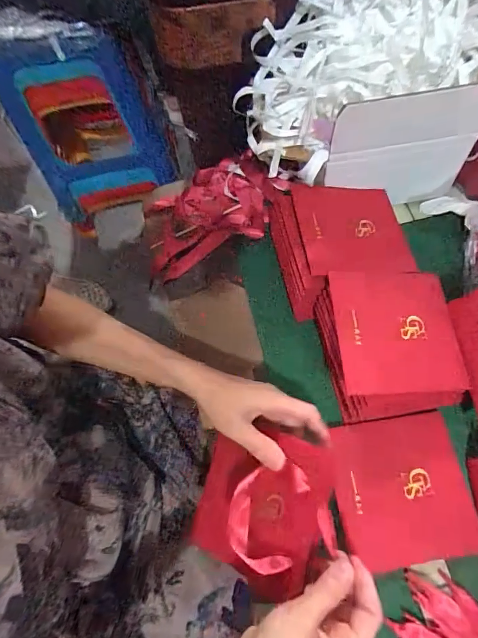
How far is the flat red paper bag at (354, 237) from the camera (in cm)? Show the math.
Edges: (292, 187), (417, 270)
Real size ≈ 19.0 cm
Apparent size = sqrt((417 - 292)^2 + (270 - 187)^2) = 150 px
Focal length ≈ 370 px
Depth = focal length * real size / apparent size = 370 * 19.0 / 150 = 46.9 cm
